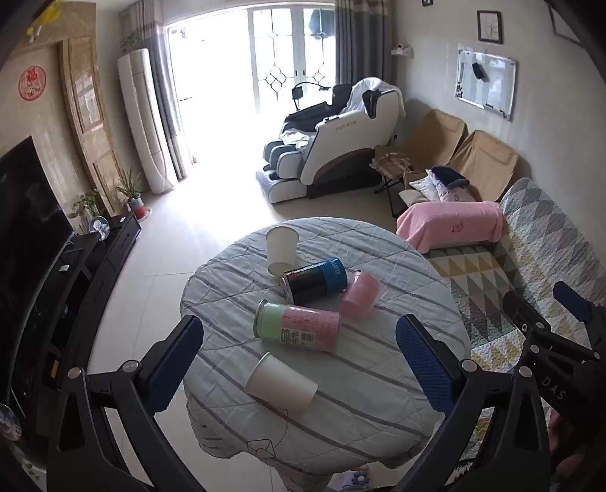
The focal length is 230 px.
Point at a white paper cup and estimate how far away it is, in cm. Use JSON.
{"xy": [281, 383], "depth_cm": 27.4}
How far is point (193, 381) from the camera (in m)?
0.319
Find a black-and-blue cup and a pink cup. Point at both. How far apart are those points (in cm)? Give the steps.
Black-and-blue cup: pixel (314, 279), depth ≈ 40.7 cm
Pink cup: pixel (360, 294), depth ≈ 38.2 cm
Offset in the image plane ≈ 8.0 cm
Depth offset = 40.7 - 38.2 = 2.5 cm
Total distance = sqrt(offset in the image plane^2 + depth offset^2) = sqrt(8.0^2 + 2.5^2) = 8.4 cm
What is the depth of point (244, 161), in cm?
277.8
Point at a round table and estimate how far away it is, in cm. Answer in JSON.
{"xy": [379, 397], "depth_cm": 29.1}
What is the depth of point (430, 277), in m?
0.461
